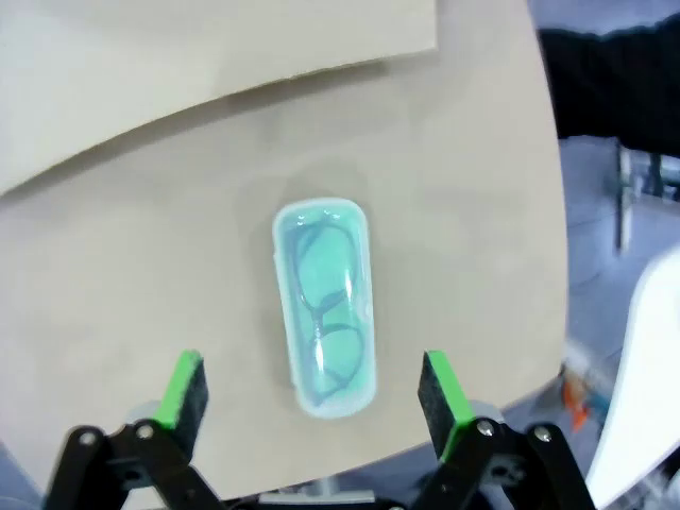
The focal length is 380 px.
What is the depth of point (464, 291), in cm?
30.2
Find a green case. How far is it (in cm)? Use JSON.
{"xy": [324, 320], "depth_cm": 25.4}
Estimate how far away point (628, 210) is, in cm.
136.6
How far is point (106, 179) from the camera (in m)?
0.218
